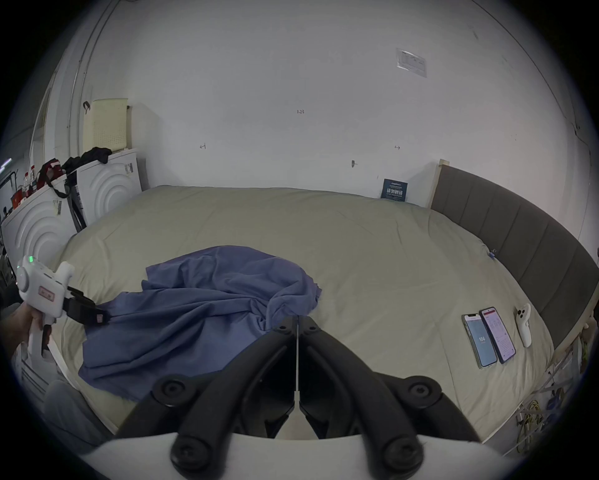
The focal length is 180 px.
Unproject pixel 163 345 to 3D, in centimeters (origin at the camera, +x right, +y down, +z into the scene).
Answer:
(-19.8, 15.2, 17.7)

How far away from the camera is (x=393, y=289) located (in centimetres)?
35.2

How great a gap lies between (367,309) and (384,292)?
69 millimetres

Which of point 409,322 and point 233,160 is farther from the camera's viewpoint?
point 233,160

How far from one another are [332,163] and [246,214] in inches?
25.30

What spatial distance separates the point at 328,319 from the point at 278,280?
4.45 inches

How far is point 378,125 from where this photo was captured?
0.84m

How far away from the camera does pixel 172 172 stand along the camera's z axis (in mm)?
1058

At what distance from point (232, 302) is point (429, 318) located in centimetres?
37.9

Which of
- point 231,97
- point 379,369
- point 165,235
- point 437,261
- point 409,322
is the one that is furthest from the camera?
point 231,97

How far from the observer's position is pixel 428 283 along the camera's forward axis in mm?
365

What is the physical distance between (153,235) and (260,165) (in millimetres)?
753

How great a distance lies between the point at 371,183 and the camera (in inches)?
40.50

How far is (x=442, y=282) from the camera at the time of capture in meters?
0.36

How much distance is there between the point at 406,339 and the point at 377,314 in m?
0.08

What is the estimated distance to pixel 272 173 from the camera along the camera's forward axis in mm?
1041

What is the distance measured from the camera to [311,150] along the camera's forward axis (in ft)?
3.15

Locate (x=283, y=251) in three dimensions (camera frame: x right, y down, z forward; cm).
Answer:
(-4.1, 2.8, 45.2)

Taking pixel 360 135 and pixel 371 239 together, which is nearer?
pixel 371 239

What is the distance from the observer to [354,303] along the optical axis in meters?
0.32

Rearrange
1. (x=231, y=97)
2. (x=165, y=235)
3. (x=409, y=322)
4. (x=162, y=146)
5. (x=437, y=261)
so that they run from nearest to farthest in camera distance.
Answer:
(x=409, y=322)
(x=437, y=261)
(x=165, y=235)
(x=231, y=97)
(x=162, y=146)

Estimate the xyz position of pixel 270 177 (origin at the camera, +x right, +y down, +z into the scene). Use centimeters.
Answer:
(-18.5, -39.4, 105.5)

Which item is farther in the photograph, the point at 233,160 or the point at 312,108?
the point at 233,160
